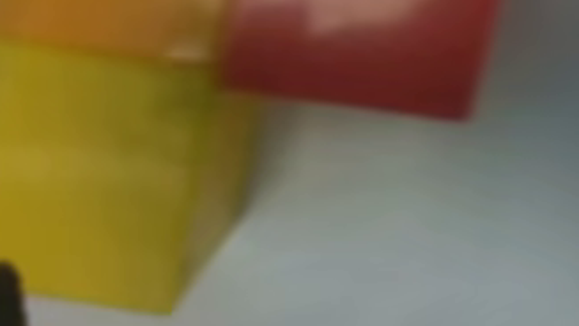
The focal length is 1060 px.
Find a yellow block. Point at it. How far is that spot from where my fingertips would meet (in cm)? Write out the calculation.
Where the fingertips would meet: at (436, 309), depth: about 12.0 cm
Yellow block: at (98, 169), depth: about 15.8 cm
Forward = object depth - fingertip depth = 15.8 - 12.0 = 3.8 cm
Right of the fingertips: about -4.8 cm
Down from the fingertips: about -1.1 cm
Straight-line distance = sqrt(forward^2 + right^2 + down^2) = sqrt(3.8^2 + (-4.8)^2 + (-1.1)^2) = 6.2 cm
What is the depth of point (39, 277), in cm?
16.0
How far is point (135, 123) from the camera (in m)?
0.16
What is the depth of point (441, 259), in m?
0.21
